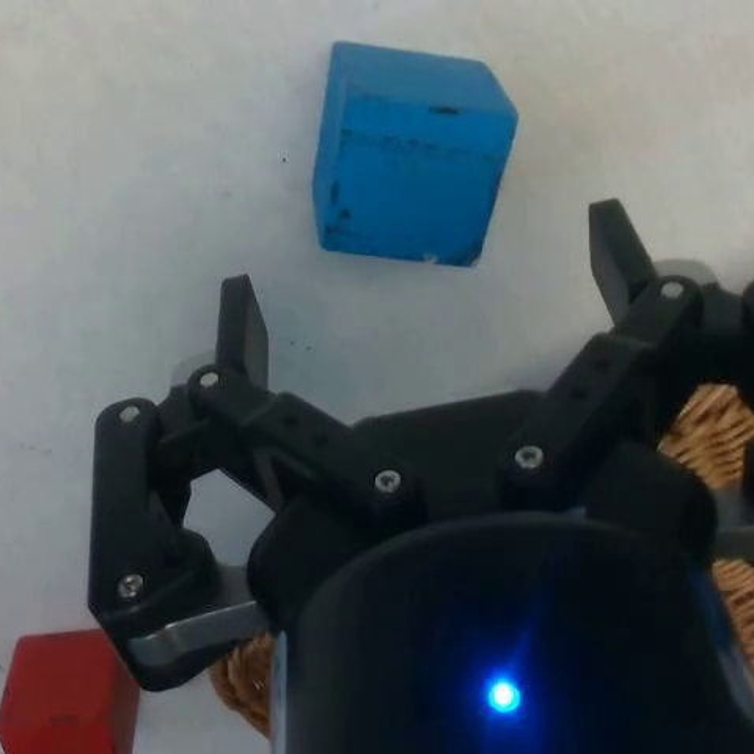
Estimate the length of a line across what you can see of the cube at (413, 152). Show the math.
Physical size: about 6.6 cm
Endpoints: (399, 259), (428, 54)
Size in the image = sqrt((428 - 399)^2 + (259 - 54)^2) = 207 px
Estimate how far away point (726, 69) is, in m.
0.31
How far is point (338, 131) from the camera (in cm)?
27.2
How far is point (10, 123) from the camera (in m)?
0.31
